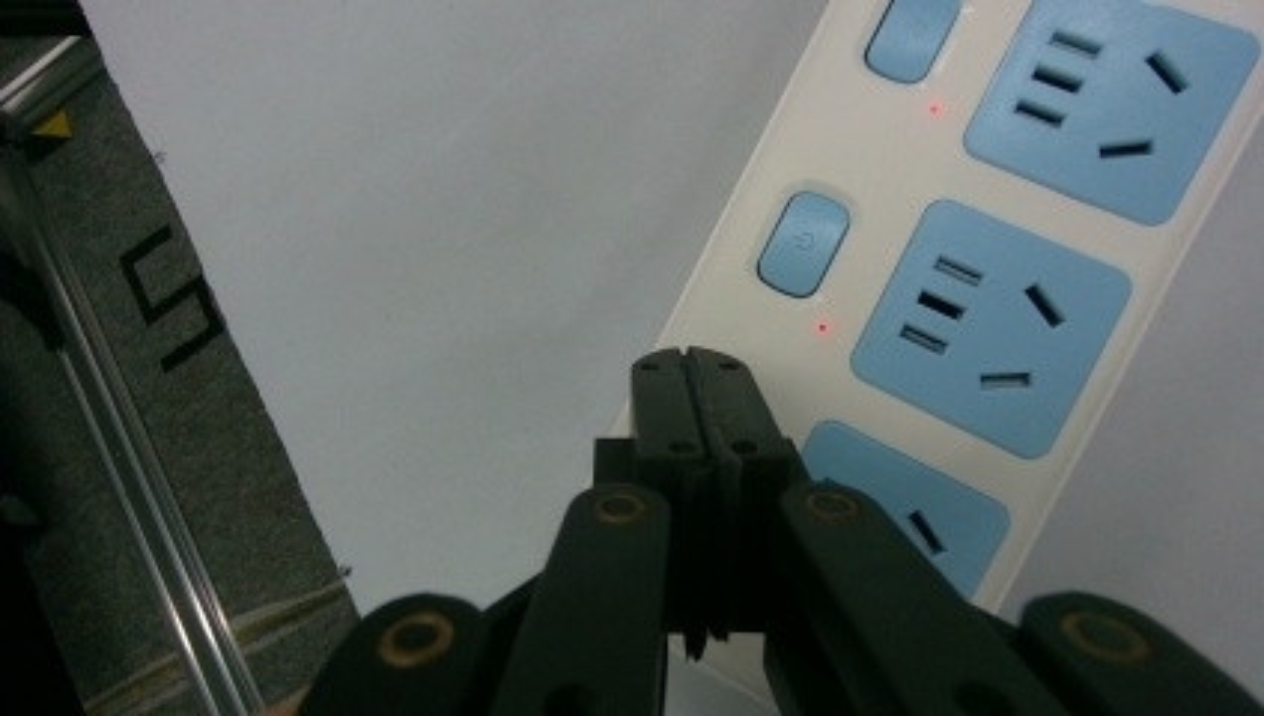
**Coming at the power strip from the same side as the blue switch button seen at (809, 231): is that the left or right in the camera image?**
left

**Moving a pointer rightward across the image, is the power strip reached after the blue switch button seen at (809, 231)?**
yes

